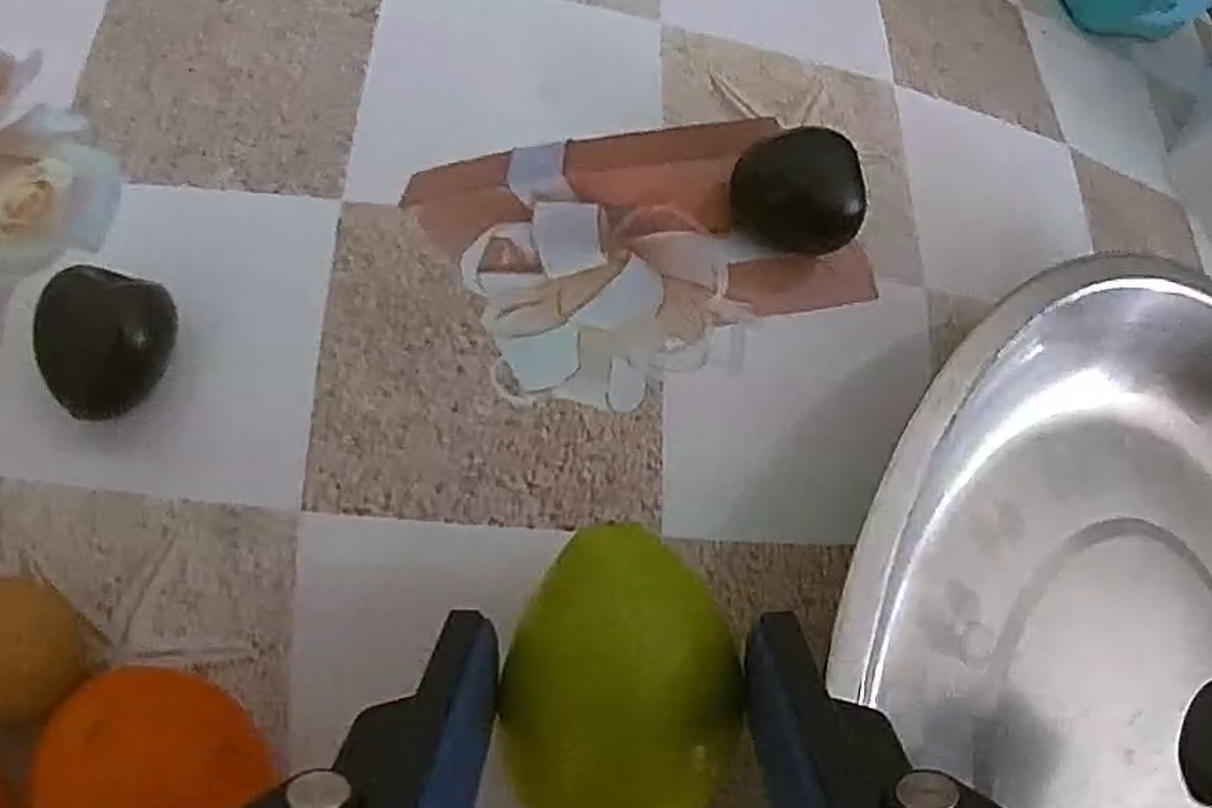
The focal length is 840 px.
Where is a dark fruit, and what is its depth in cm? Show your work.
Location: (797, 186)
Opposite edges: (730, 191), (864, 191)
Size in the image = 864 - 730 = 134 px
True size ≈ 2.8 cm
Depth = focal length · true size / size in the image = 840 · 2.8 / 134 = 17.6 cm
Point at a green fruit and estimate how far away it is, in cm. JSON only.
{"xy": [622, 668], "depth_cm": 10.9}
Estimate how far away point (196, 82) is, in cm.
15.5
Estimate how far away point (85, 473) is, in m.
0.13
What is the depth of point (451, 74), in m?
0.17
